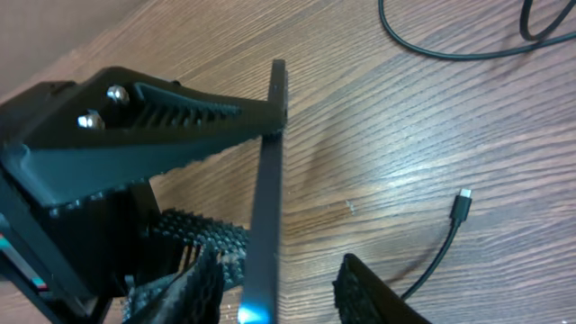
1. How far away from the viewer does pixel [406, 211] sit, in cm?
Its depth is about 26.5 cm.
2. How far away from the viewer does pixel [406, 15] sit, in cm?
29.5 cm from the camera.
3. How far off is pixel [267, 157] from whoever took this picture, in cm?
About 10.3 cm from the camera.
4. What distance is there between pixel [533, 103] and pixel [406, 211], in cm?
I'd say 13.7 cm.
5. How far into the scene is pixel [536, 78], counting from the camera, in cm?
I'd say 24.4 cm.
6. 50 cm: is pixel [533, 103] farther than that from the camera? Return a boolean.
False
